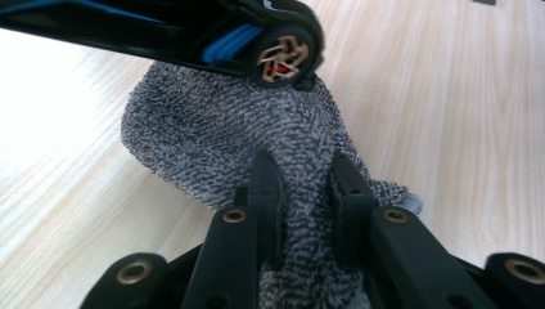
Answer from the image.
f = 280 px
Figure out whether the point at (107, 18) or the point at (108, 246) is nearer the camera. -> The point at (107, 18).
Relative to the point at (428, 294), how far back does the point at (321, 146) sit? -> ~3.8 centimeters.
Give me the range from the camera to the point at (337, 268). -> ~7.7 centimeters.
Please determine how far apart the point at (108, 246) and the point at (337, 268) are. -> ~11.3 centimeters.
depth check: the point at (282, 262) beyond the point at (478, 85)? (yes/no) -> No.
